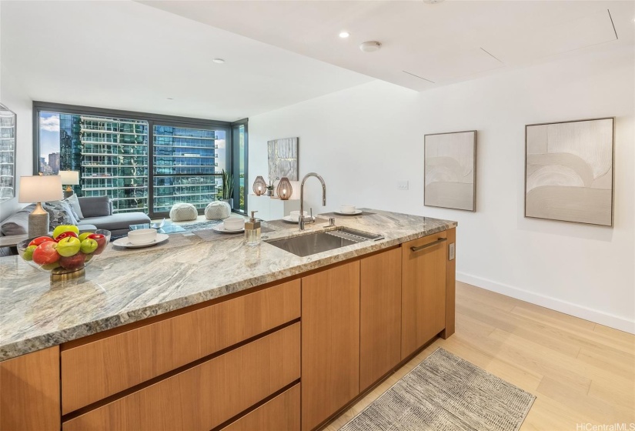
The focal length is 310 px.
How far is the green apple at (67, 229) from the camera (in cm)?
122.4
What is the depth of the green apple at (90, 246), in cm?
114.1
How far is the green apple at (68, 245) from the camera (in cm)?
109.6
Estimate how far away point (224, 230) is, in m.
1.945
